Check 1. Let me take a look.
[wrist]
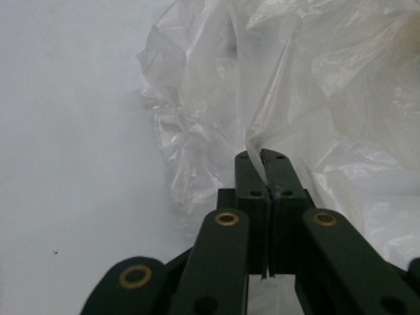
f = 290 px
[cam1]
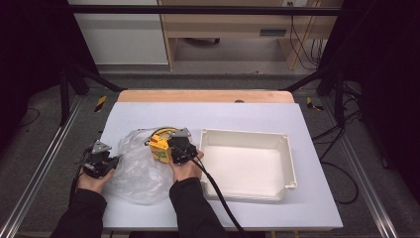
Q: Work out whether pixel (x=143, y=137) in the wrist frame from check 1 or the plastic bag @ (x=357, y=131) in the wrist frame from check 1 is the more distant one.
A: pixel (x=143, y=137) in the wrist frame from check 1
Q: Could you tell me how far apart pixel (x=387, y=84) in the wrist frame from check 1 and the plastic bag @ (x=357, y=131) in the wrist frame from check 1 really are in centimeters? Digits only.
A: 3.9
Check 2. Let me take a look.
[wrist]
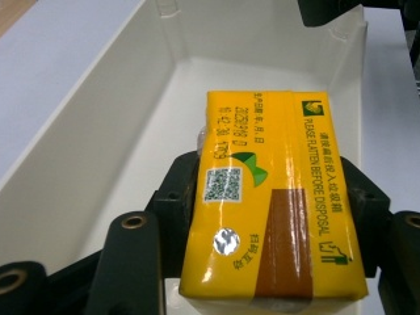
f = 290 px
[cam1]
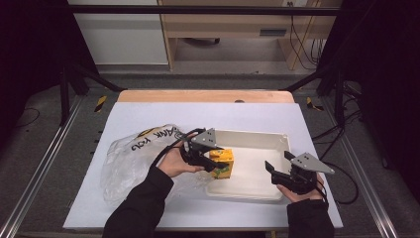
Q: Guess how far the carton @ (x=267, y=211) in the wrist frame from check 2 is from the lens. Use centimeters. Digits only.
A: 7.8
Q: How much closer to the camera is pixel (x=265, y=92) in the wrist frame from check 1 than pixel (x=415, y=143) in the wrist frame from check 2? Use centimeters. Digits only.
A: 11.3
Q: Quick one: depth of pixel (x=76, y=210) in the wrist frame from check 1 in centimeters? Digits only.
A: 12.7
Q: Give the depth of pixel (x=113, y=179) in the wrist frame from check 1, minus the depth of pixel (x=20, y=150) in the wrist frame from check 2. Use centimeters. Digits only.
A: -14.4
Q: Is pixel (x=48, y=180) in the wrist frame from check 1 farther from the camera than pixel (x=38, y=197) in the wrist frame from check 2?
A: no
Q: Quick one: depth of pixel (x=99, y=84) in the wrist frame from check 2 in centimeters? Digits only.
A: 21.8
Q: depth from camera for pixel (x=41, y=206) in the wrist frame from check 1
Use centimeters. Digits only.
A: 12.9
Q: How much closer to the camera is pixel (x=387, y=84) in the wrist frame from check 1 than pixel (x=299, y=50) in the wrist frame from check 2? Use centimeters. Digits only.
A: 13.7
